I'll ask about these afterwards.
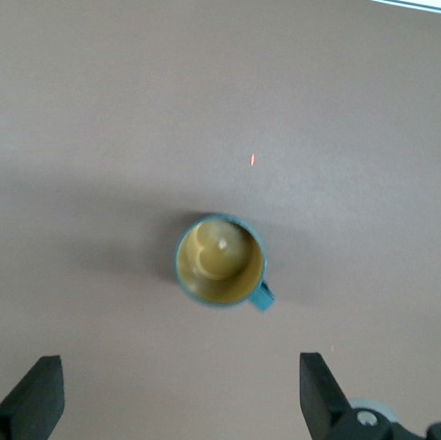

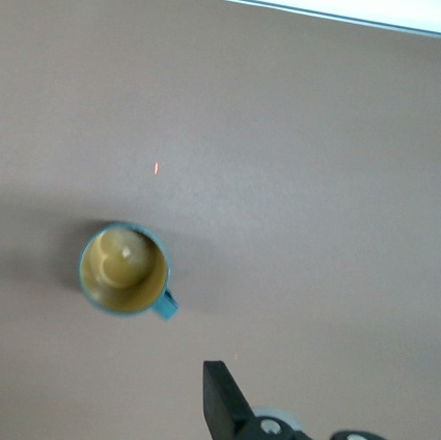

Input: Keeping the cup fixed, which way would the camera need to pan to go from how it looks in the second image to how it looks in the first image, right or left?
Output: Left
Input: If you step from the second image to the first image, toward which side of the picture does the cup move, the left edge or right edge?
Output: Right edge
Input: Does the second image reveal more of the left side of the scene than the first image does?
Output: No
